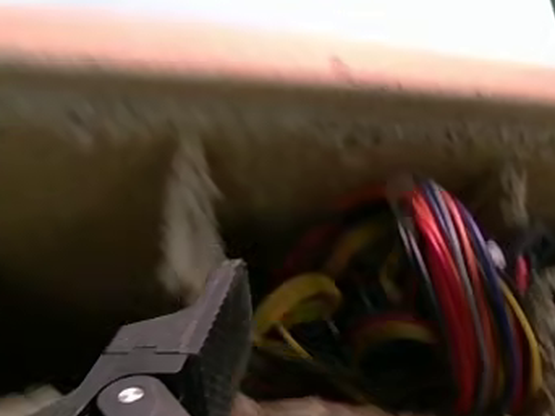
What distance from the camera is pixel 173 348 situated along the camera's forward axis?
120 mm

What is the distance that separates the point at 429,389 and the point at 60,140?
0.118 metres

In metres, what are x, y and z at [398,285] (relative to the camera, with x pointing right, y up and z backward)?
(0.037, -0.023, -0.209)

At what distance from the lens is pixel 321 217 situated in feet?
0.752

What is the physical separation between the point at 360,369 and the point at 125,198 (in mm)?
85

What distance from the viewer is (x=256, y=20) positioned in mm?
553

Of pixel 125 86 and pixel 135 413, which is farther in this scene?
pixel 125 86

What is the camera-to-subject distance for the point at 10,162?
203 mm

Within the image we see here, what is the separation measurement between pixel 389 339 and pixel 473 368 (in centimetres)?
3.4

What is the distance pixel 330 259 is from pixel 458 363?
0.206 ft

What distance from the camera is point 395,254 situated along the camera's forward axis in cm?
21.4

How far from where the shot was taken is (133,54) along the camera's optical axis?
0.200 metres

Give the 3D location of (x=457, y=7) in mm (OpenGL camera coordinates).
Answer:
(152, 170, -590)

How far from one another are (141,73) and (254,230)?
0.210ft

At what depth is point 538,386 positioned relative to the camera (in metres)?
0.175

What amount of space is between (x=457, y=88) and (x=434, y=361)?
80mm

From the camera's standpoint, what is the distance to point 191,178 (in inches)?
7.57

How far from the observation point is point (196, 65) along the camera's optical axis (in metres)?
0.196

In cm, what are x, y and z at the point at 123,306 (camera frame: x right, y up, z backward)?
(-5.3, -3.6, -26.4)

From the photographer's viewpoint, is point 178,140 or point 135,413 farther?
point 178,140
